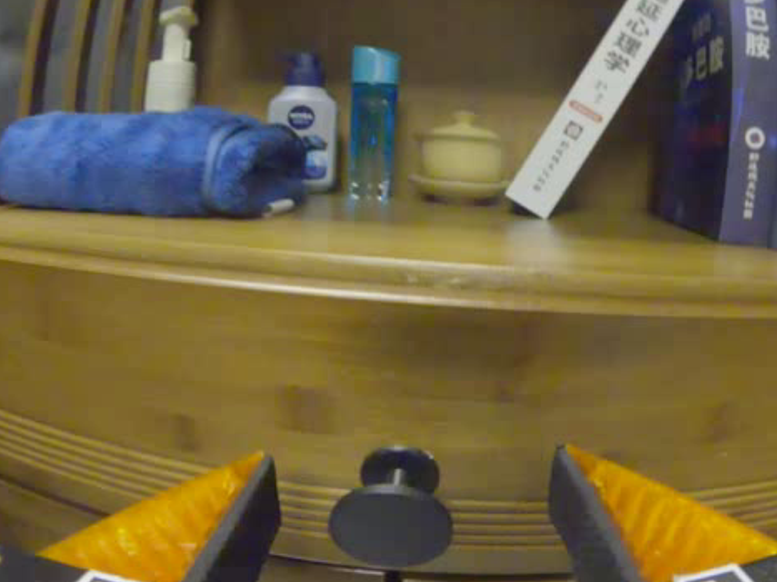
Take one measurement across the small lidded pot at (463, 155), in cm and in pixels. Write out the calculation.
Physical span ≈ 6.7 cm
Edges: (418, 157), (504, 157)
Apparent span = 504 - 418 = 86 px
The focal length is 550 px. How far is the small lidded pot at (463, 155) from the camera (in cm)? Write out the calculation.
Depth = focal length · physical span / apparent span = 550 · 6.7 / 86 = 42.8 cm
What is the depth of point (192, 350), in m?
0.18
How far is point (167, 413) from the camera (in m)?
0.19
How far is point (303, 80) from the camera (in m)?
0.44
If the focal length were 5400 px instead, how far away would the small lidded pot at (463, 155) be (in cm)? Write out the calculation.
Depth = focal length · physical span / apparent span = 5400 · 6.7 / 86 = 420.7 cm
